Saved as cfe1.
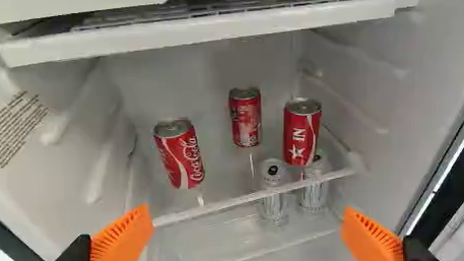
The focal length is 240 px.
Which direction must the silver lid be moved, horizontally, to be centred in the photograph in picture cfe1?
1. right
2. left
2
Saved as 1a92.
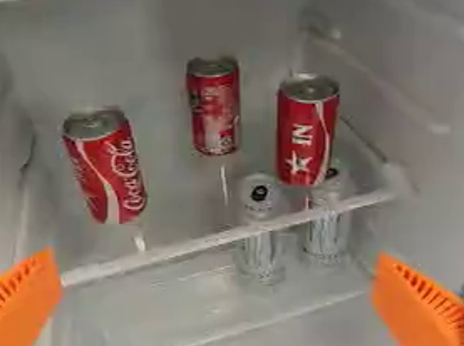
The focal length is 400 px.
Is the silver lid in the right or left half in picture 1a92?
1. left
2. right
2
